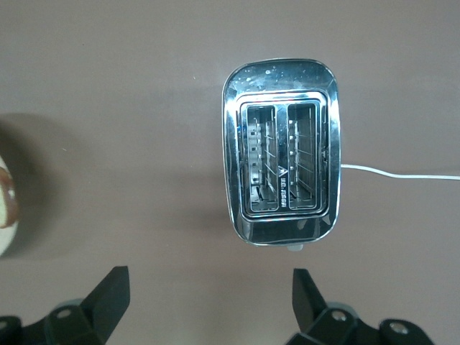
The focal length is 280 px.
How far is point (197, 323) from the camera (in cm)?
61.1
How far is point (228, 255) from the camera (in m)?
0.584
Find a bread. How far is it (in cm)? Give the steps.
Pixel: (8, 206)
Edges: (8, 173), (8, 226)
Apparent size = 226 - 173 = 53 px
Real size ~ 9.6 cm
Depth = focal length * real size / apparent size = 280 * 9.6 / 53 = 50.7 cm
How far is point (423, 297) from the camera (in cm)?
59.9
